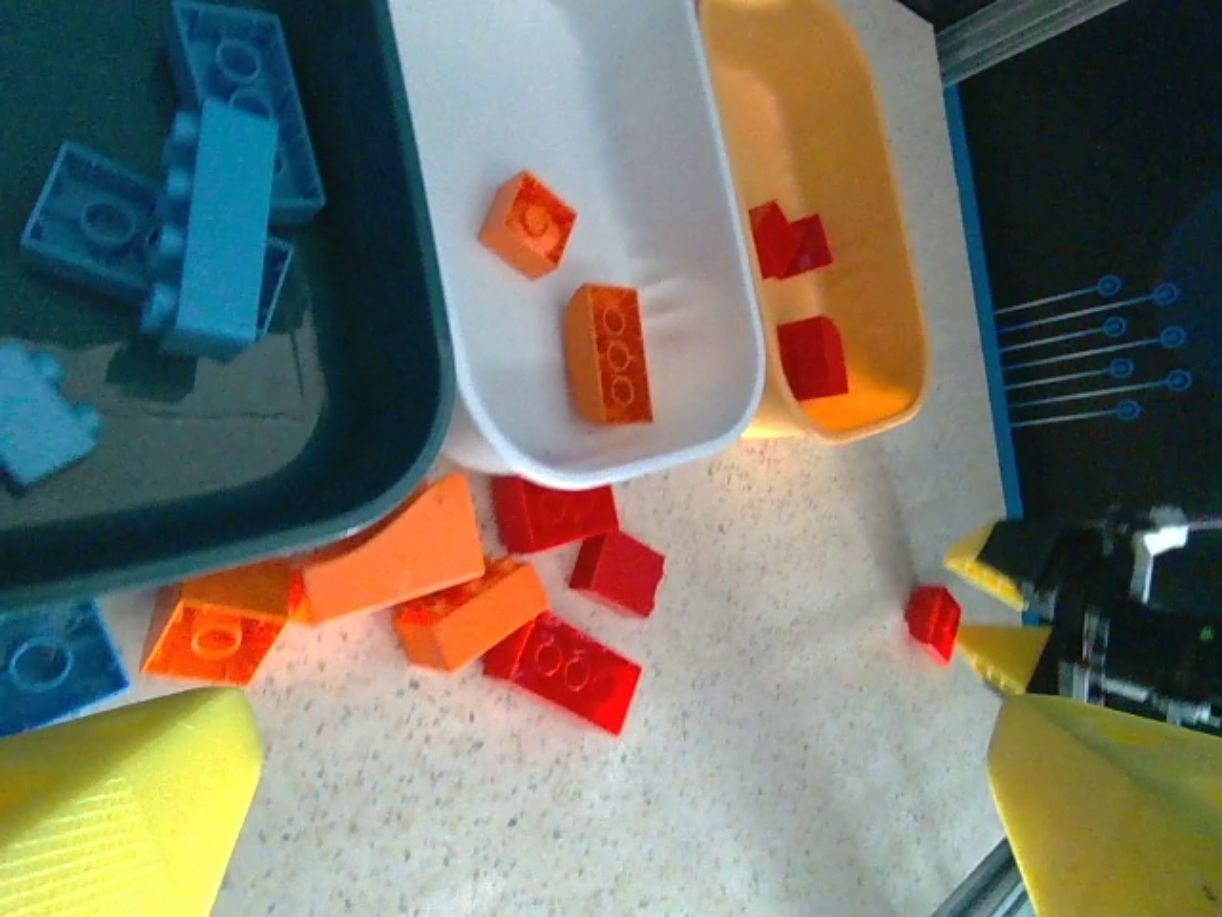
> Pushing the red lego located at (548, 658) in a straight line until it touches the light blue lego located at (226, 52): which way does the red lego located at (548, 658) travel in the camera's view, left or right?
left
> Would tapping the light blue lego located at (226, 52) from the right move it closer to the middle of the image?
no
> Suppose the wrist-camera picture is spun 180 degrees. Of the orange lego located at (604, 335) or the red lego located at (548, 658), which ends up closer to the image's top?
the red lego
